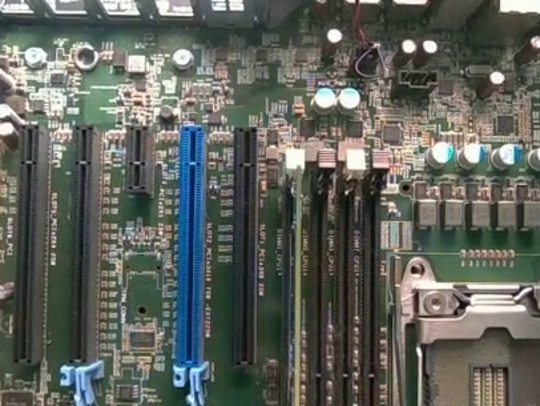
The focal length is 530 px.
Depth to pixel 460,362, please.
About 20.0 cm.
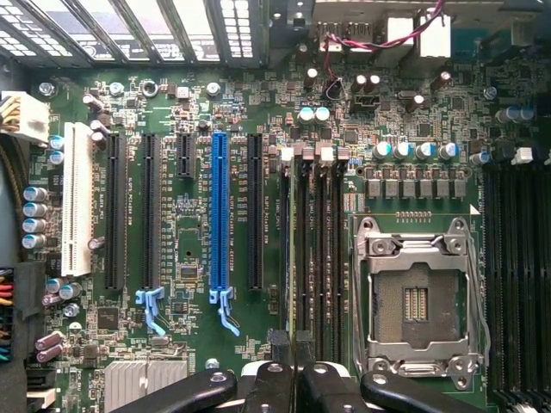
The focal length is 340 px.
Depth to pixel 188,36, please.
About 17.5 cm.
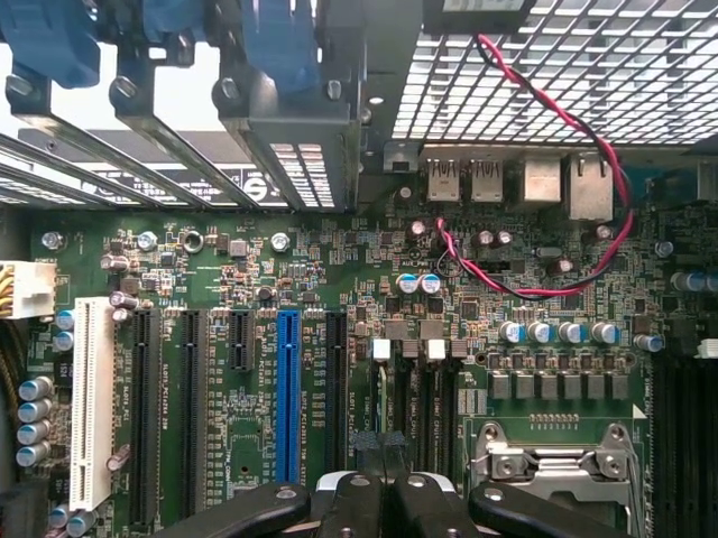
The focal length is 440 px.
Depth to pixel 44,92, please.
About 8.7 cm.
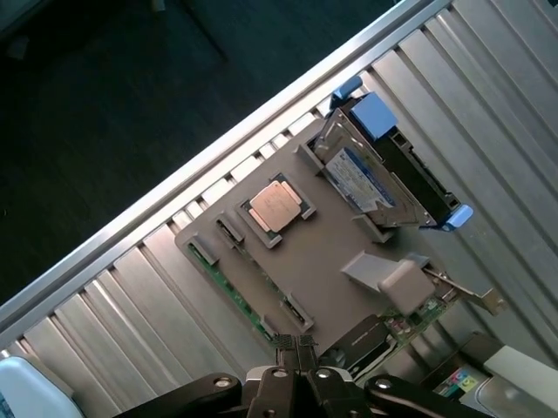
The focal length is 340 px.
Depth to pixel 283,38, please.
About 125.3 cm.
